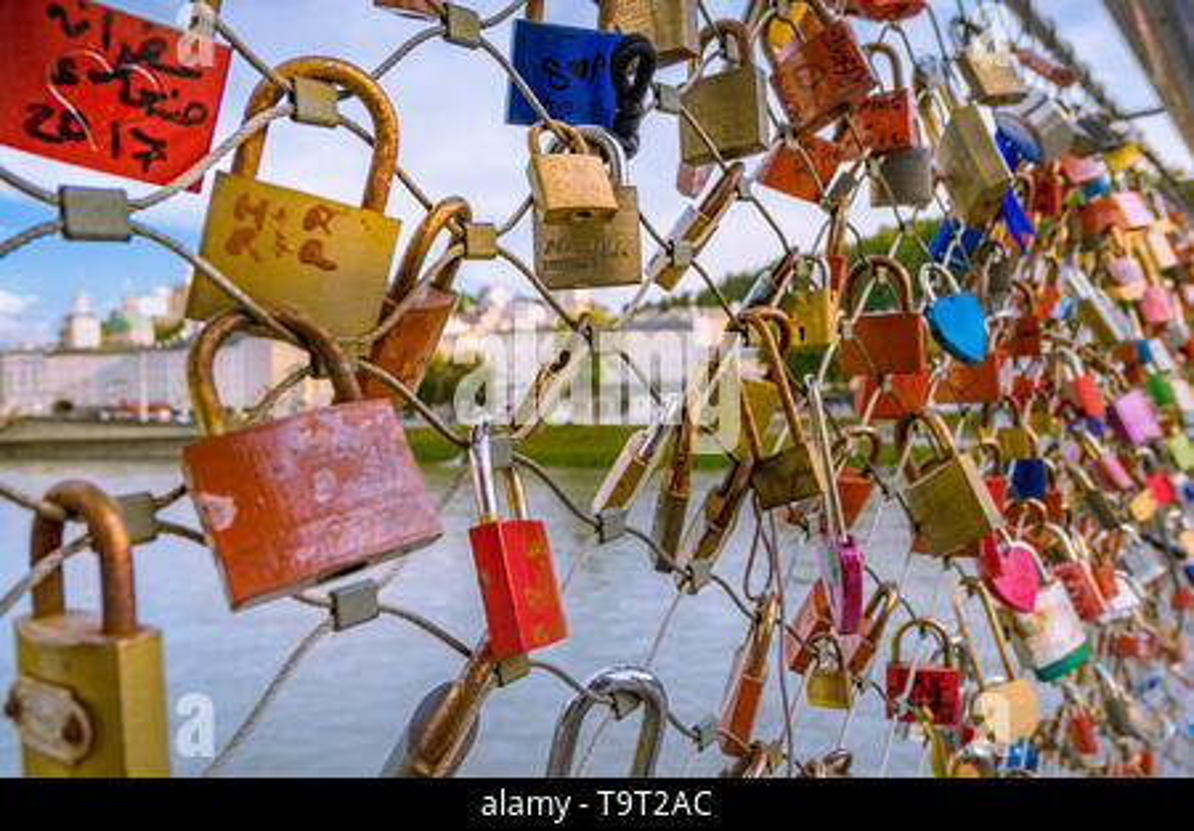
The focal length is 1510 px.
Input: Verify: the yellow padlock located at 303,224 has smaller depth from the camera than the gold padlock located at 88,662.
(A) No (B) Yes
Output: A
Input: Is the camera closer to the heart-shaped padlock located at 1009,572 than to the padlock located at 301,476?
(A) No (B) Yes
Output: A
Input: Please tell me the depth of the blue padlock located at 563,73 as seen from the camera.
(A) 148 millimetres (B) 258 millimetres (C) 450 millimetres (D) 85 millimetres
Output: C
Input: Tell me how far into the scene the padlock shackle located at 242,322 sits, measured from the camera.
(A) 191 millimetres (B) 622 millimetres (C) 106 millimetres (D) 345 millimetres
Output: D
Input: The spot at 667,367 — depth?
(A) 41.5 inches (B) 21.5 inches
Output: B
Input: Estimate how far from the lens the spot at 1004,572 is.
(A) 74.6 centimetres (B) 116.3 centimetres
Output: A
